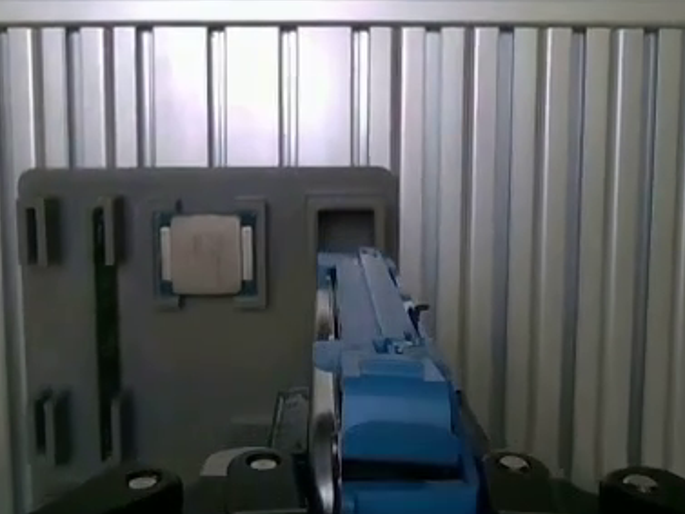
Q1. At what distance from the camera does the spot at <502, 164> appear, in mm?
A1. Approx. 398 millimetres

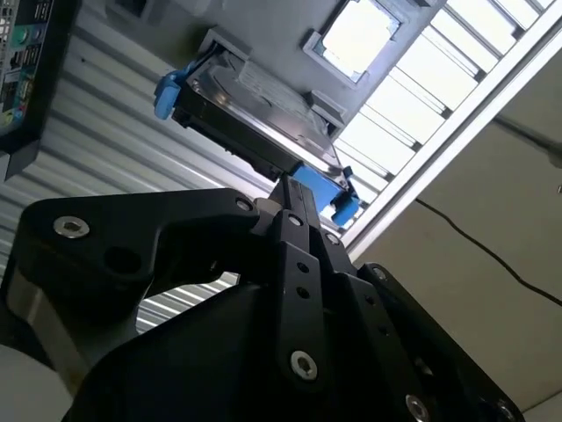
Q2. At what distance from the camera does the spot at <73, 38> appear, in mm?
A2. Approx. 283 millimetres

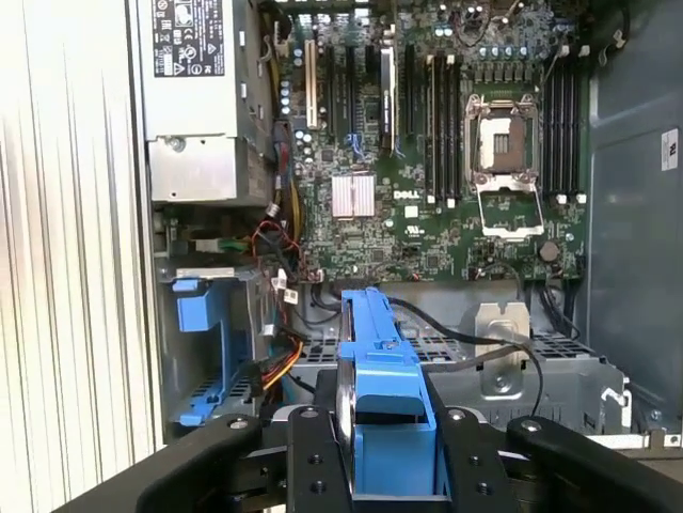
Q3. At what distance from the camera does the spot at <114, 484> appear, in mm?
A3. Approx. 83 millimetres

